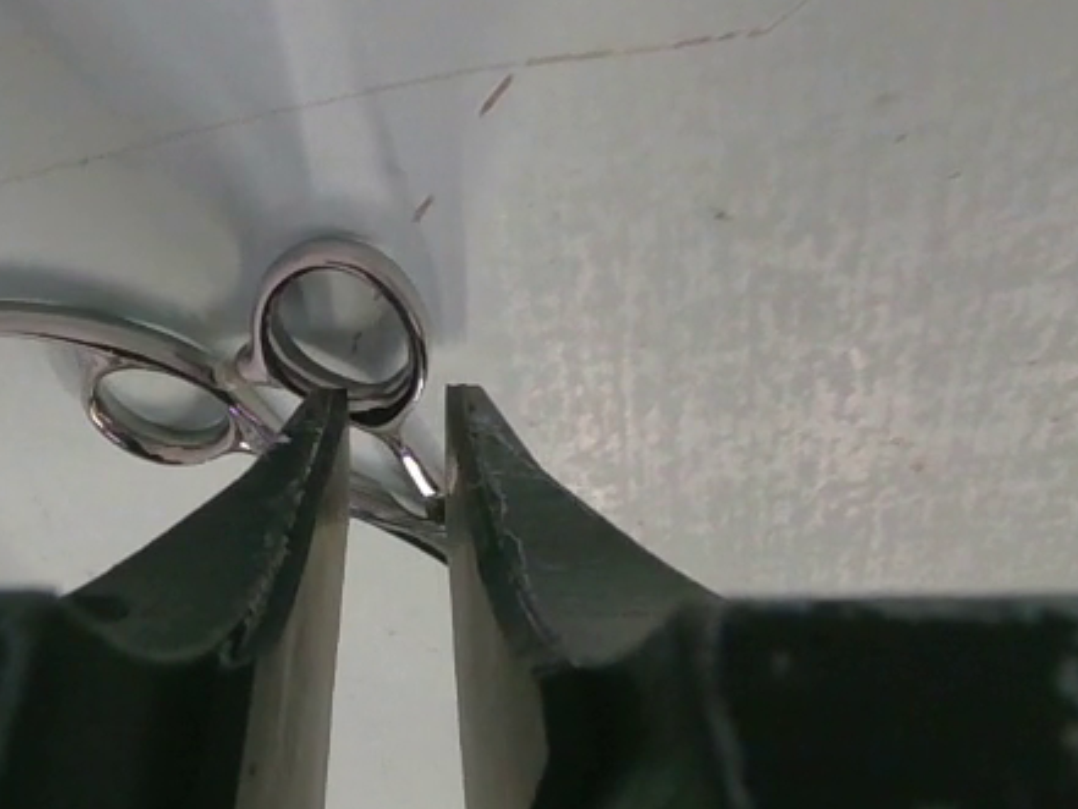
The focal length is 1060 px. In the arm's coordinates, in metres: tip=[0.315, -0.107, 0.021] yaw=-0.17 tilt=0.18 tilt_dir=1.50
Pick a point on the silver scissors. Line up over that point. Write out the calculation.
Silver scissors: at (123, 345)
Where the gripper would land: (398, 379)
Error right in the image ≈ -0.040 m
Error up in the image ≈ 0.003 m
Image right, in the arm's axes = (cos(yaw), sin(yaw)) = (cos(-0.17), sin(-0.17)) = (0.986, -0.169)
Image up, in the arm's axes = (-sin(yaw), cos(yaw)) = (0.169, 0.986)
Move = error right × image right + error up × image up = -0.040 × (0.986, -0.169) + 0.003 × (0.169, 0.986) = (-0.039, 0.010) m
Goal = tip + move = (0.315, -0.107) + (-0.039, 0.010) = (0.276, -0.097) m
Length of the move = √((-0.039)² + 0.010²) = 0.040 m
Lined up to begin with (within 0.02 m)? 0.040 ≥ 0.02, so no
